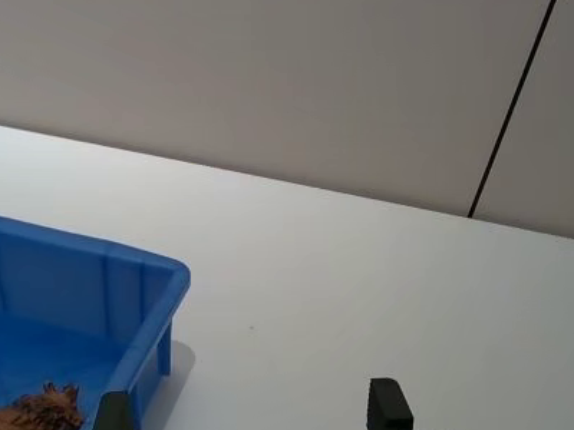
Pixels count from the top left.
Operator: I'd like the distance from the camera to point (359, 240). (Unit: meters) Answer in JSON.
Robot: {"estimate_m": 0.496}
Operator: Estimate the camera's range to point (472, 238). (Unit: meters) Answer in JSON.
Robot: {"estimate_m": 0.523}
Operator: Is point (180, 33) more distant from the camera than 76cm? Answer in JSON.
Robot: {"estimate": false}
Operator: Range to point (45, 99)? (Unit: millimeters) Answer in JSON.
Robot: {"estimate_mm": 569}
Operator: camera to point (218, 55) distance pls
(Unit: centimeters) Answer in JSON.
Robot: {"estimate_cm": 52.5}
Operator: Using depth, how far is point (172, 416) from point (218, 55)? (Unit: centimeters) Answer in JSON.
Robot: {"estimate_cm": 33.6}
